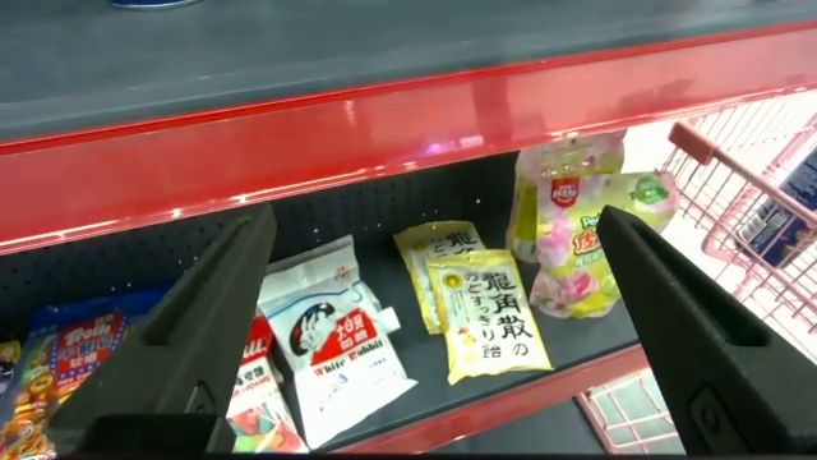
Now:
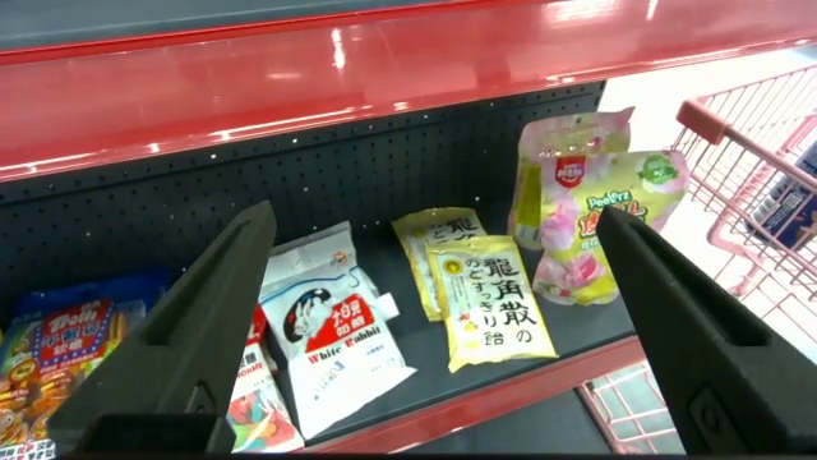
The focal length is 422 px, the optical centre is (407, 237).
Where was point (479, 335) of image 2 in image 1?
[477, 348]
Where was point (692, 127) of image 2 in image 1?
[683, 147]
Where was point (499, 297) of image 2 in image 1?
[497, 310]
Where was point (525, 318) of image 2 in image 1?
[521, 332]
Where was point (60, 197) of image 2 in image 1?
hidden
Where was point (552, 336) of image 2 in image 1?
[547, 349]
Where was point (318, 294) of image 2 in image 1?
[323, 308]
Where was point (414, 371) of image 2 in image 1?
[415, 383]
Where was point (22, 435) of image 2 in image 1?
[42, 445]
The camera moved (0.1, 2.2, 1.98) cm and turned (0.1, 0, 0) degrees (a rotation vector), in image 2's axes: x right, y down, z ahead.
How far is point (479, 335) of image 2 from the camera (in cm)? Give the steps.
Match in image 1: (477, 348)
Lens distortion: small
With the camera's turn undone = (477, 348) rotated by (-0.1, 0, 0) degrees = (477, 349)
Shift in y = 349 - 335 = 14 px
Pixels from centre = 349 - 237 = 112 px
Depth = (focal length * move down - pixels from centre * move ahead) / shift = (422 * 2.2 - 112 * 1.98) / 14 = (928.4 - 221.76) / 14 = 706.64 / 14 = 50.5 cm
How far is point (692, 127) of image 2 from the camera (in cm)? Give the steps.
Match in image 1: (683, 147)
Lens distortion: small
With the camera's turn undone = (683, 147) rotated by (-0.1, 0, 0) degrees = (683, 148)
Shift in y = 148 - 127 = 21 px
Pixels from centre = 148 - 237 = -89 px
Depth = (focal length * move down - pixels from centre * move ahead) / shift = (422 * 2.2 - (-89) * 1.98) / 21 = (928.4 - (-176.22)) / 21 = 1104.62 / 21 = 52.6 cm
